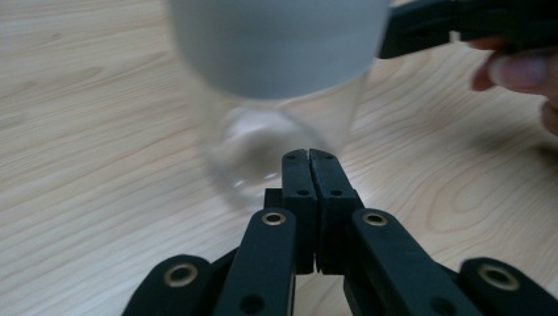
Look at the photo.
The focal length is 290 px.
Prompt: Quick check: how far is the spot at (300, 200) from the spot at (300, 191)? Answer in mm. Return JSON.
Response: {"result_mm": 5}

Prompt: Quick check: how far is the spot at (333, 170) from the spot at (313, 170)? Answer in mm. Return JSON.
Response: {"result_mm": 7}

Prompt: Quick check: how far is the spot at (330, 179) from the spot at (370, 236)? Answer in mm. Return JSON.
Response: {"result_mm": 27}

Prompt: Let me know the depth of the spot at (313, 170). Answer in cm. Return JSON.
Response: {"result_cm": 10.0}

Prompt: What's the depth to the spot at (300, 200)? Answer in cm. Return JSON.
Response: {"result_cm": 8.3}

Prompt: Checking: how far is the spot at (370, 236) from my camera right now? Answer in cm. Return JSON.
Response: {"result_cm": 6.6}

